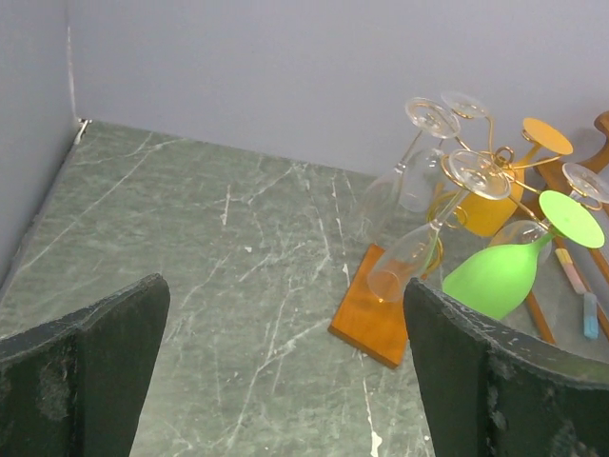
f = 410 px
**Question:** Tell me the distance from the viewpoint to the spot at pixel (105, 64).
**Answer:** 738 millimetres, roughly.

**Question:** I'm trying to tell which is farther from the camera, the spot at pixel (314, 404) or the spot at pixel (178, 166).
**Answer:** My answer is the spot at pixel (178, 166).

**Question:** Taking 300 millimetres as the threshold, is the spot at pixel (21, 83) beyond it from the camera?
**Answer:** Yep

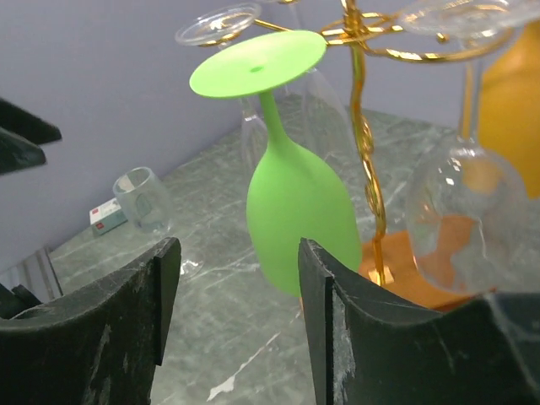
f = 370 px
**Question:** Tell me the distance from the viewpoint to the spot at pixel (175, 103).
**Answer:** 814 millimetres, roughly.

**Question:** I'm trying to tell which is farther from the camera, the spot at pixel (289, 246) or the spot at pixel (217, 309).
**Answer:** My answer is the spot at pixel (217, 309).

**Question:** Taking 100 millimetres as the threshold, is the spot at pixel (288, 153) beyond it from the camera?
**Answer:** Yep

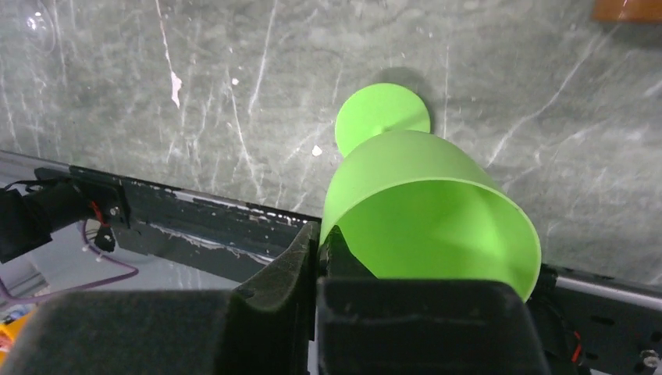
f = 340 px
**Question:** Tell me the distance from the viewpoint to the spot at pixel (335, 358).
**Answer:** 30 millimetres, roughly.

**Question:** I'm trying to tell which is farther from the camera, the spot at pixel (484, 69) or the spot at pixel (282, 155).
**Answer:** My answer is the spot at pixel (282, 155).

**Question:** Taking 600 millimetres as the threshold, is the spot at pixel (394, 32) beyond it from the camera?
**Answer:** Nope

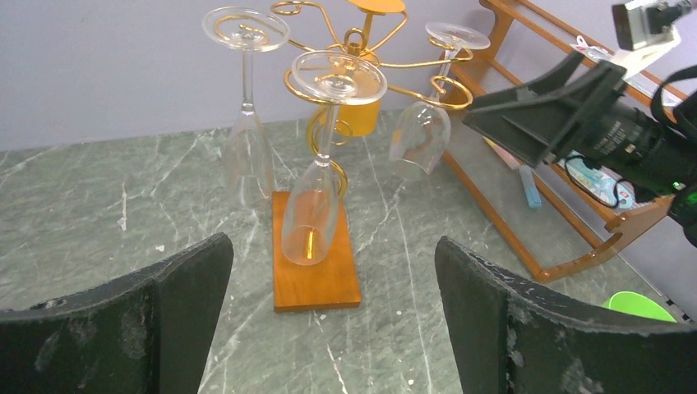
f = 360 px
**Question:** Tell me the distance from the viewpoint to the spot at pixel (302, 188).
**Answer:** 332 millimetres, roughly.

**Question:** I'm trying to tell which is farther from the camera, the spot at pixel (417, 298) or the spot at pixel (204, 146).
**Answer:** My answer is the spot at pixel (204, 146).

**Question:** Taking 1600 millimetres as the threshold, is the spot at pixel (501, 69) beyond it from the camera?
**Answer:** Nope

